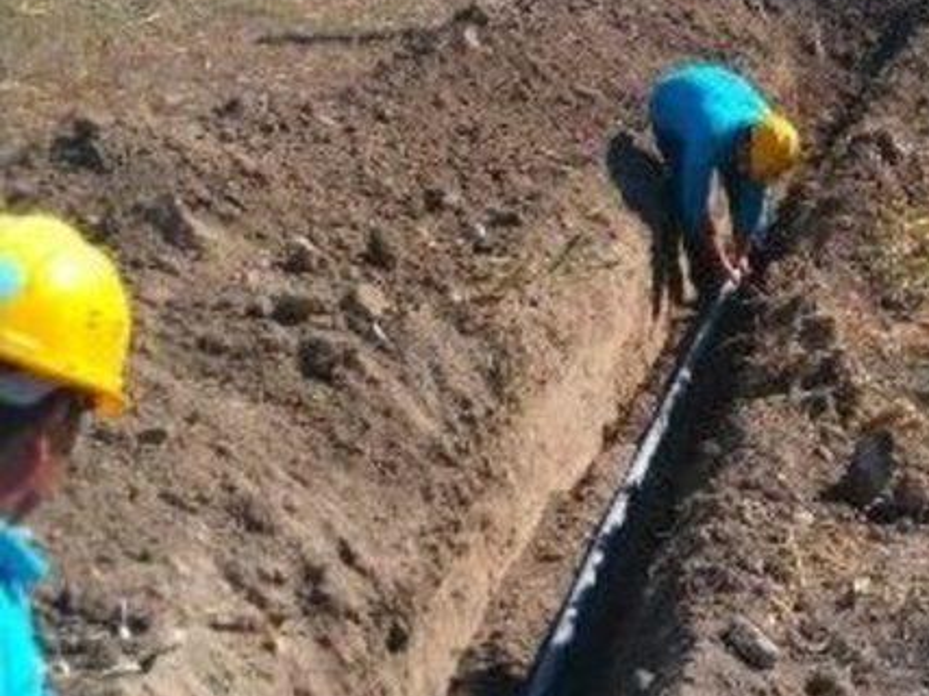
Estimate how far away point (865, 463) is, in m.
6.906
